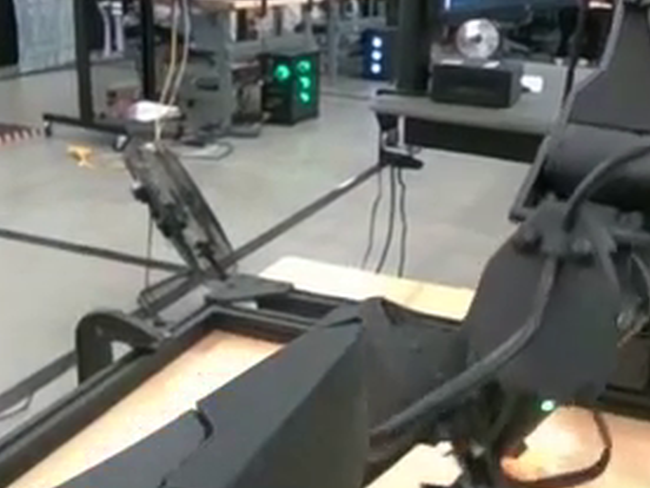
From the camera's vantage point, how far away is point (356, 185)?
13.056ft

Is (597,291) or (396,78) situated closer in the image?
(597,291)

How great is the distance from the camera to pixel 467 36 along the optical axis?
1.018 m

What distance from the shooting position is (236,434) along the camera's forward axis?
73 mm

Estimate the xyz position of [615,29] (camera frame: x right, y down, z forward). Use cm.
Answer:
(15.6, -11.6, 38.6)

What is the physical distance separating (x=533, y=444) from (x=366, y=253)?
8.500 ft

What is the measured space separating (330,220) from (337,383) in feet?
11.125

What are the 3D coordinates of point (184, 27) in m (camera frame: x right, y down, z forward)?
(-0.788, -1.258, 4.560)

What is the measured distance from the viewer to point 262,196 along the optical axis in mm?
3777

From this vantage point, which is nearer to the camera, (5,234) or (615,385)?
(615,385)

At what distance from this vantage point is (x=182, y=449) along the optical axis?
7.1 centimetres

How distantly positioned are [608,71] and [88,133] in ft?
14.471

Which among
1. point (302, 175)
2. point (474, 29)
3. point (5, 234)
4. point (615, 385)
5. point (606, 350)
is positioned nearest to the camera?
point (606, 350)

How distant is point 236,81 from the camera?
489.0cm

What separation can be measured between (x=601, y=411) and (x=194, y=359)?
0.335 m

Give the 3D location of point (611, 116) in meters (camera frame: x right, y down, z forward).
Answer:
(0.145, -0.065, 0.367)

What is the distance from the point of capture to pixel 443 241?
124.54 inches

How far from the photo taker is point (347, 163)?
170.36 inches

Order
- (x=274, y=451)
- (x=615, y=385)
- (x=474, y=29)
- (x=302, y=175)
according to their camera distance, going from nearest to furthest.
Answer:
1. (x=274, y=451)
2. (x=615, y=385)
3. (x=474, y=29)
4. (x=302, y=175)

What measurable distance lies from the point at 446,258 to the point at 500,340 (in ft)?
8.959

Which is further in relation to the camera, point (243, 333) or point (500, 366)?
point (243, 333)

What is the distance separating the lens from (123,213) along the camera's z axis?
3.524 meters

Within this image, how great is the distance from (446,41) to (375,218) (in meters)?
2.508
